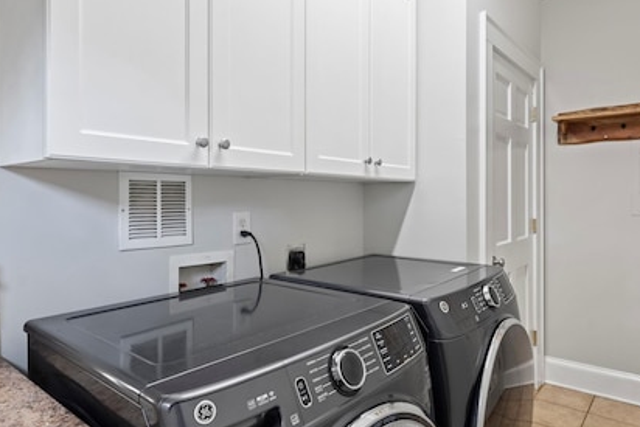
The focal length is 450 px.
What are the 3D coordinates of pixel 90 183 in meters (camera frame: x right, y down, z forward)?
(-0.61, -0.08, 1.29)

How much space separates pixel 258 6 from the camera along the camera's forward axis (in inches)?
51.2

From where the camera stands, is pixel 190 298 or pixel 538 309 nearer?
pixel 190 298

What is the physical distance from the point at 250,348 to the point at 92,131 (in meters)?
0.57

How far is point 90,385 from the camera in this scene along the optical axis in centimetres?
87

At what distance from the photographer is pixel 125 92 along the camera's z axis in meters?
1.04

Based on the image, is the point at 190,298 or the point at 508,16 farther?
the point at 508,16

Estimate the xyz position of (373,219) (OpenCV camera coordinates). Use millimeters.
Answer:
(265, 26, 2153)

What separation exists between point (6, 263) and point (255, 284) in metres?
0.67

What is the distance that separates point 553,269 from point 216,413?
2689 millimetres

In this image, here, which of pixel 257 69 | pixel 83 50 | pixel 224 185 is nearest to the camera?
pixel 83 50

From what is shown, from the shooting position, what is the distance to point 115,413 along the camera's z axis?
0.80m

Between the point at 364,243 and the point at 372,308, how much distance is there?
1.03 m

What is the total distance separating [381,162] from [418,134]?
34 cm

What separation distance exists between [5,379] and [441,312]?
0.99 meters

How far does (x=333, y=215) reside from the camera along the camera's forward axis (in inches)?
79.5

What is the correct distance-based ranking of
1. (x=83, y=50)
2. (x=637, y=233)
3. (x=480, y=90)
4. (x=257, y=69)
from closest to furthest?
(x=83, y=50) < (x=257, y=69) < (x=480, y=90) < (x=637, y=233)

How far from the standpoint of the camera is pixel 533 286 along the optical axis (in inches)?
108

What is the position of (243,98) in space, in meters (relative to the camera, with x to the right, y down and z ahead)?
(-0.21, -0.32, 1.27)

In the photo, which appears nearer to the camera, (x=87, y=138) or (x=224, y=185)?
(x=87, y=138)

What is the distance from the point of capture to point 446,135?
1916 mm

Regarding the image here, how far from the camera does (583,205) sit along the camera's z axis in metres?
2.68

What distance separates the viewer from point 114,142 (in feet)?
3.39
